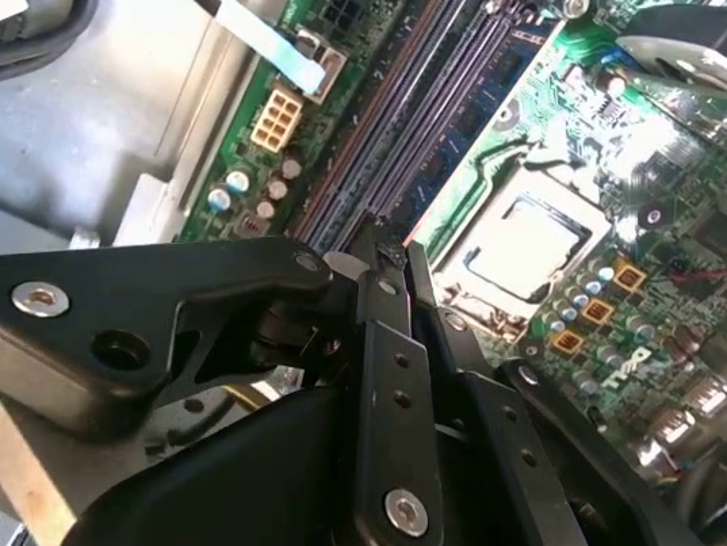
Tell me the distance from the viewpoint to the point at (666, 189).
20 cm
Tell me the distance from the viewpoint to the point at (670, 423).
26 cm
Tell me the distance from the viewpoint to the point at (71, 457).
6 cm
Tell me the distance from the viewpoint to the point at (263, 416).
8 cm
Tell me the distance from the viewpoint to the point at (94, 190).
21 cm
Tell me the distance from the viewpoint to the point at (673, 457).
26 cm
